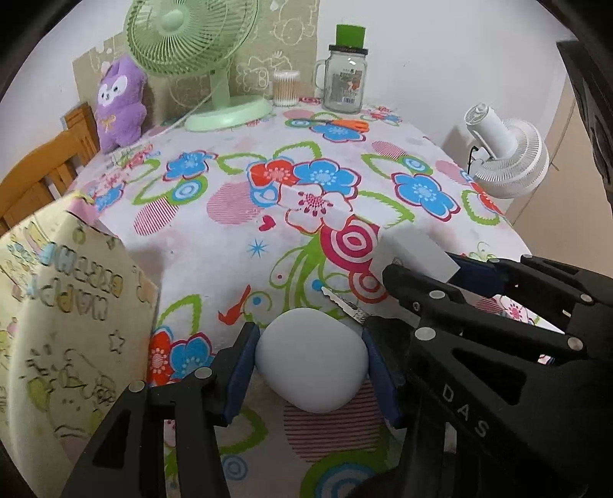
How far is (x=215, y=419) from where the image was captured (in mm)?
61

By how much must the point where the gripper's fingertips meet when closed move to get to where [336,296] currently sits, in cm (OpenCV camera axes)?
(1.8, -1.6, 2.3)

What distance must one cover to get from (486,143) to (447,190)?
43.6cm

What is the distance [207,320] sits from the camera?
140 mm

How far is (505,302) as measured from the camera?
15.1cm

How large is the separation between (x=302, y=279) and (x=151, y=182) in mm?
236

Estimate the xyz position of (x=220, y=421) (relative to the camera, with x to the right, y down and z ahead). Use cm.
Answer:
(-2.9, 5.0, 6.1)

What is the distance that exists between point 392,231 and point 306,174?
139 mm

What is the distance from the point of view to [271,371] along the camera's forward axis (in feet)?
0.319

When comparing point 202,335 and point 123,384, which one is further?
point 202,335

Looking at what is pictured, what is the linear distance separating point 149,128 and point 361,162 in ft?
1.550

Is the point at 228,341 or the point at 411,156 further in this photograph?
the point at 411,156

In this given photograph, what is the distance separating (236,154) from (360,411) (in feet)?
0.958

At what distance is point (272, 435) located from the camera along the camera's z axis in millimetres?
102

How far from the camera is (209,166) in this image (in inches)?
9.69

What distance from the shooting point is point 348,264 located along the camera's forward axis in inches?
6.61

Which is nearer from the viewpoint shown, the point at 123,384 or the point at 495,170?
the point at 123,384

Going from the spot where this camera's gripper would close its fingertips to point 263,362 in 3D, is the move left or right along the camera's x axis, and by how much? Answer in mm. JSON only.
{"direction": "left", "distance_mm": 20}

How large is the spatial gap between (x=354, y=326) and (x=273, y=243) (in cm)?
8.6

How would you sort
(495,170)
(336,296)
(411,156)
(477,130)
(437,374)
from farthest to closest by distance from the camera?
(495,170), (477,130), (411,156), (336,296), (437,374)

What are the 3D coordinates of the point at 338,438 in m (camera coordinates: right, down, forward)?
(0.016, 0.092, 0.102)

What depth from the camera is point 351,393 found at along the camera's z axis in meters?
0.092

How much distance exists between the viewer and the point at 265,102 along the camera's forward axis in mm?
363

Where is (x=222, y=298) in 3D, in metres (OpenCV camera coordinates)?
(-0.058, 0.021, 0.149)

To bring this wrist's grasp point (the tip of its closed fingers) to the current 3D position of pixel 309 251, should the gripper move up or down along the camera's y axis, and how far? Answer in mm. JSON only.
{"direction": "up", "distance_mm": 47}

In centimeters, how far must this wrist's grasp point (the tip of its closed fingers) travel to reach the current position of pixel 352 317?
3.1

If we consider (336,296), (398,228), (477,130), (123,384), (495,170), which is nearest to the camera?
(123,384)
